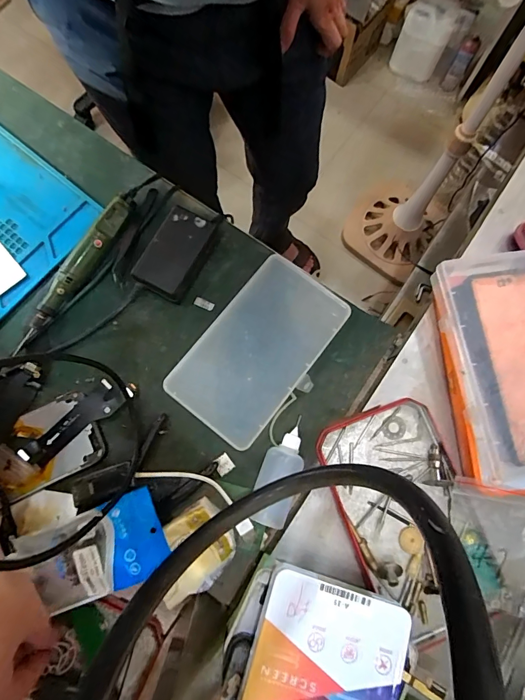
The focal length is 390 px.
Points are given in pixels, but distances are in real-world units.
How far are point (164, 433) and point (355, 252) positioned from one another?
1011 mm

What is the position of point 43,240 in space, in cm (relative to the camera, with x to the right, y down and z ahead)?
(-22.5, -11.3, 39.7)

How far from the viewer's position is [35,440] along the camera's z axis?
347 millimetres

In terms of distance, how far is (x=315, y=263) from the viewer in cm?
116.9

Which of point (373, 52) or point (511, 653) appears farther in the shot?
point (373, 52)

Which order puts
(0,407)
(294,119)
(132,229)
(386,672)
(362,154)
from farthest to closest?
1. (362,154)
2. (294,119)
3. (132,229)
4. (0,407)
5. (386,672)

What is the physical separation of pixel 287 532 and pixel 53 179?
0.422m

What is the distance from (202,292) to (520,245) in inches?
12.34

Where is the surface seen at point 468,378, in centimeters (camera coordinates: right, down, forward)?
(17.2, 2.4, 32.1)

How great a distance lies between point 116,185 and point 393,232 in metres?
0.960

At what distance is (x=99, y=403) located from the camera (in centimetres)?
36.0

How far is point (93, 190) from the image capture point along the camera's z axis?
40.7 centimetres

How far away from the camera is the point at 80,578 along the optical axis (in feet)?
1.023

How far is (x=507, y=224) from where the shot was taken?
388 millimetres

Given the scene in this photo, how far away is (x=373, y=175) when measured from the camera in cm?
125.5

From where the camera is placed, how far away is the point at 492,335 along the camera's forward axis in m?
0.329

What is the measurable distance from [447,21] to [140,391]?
1.483 m

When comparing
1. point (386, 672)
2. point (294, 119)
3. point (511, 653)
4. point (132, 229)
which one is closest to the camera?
point (386, 672)

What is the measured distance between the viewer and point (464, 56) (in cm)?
122.6

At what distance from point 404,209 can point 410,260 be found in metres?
0.152

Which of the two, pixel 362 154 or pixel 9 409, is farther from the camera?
pixel 362 154

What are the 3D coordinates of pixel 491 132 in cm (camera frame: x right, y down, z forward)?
(61.7, -58.6, 103.8)

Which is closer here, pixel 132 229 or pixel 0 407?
pixel 0 407
